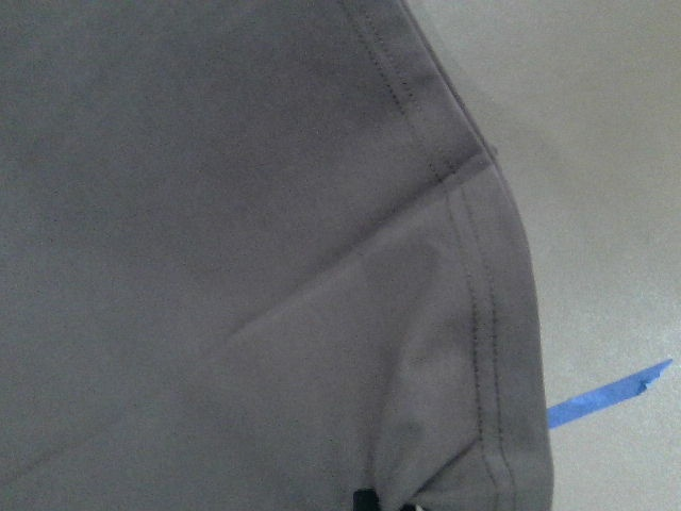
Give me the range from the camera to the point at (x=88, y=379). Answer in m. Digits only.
0.225
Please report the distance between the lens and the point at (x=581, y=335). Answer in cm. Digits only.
21.6
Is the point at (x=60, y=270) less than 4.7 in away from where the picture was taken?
No
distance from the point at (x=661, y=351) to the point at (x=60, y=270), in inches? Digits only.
10.6
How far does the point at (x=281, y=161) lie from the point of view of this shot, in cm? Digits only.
20.7
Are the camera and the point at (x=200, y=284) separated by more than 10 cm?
Yes
